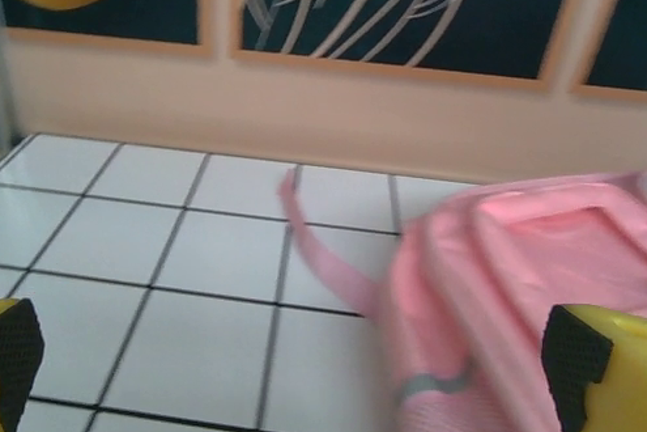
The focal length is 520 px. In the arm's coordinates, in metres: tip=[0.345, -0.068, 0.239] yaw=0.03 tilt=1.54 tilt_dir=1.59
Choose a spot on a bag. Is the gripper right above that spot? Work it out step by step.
Bag: pixel (522, 282)
Where the gripper would land: below the picture
Error right in the picture ~ 0.142 m
Error up in the picture ~ 0.149 m
Picture right, in the arm's axes = (cos(yaw), sin(yaw)) = (cos(0.03), sin(0.03)) = (1.000, 0.030)
Picture up, in the arm's axes = (-sin(yaw), cos(yaw)) = (-0.030, 1.000)
Move = error right * picture right + error up * picture up = 0.142 * (1.000, 0.030) + 0.149 * (-0.030, 1.000) = (0.138, 0.153) m
Target = tip + move = (0.345, -0.068) + (0.138, 0.153) = (0.483, 0.085) m
Length of the move = sqrt(0.138**2 + 0.153**2) = 0.206 m
Lined up (within 0.02 m)? 0.206 >= 0.02, so no
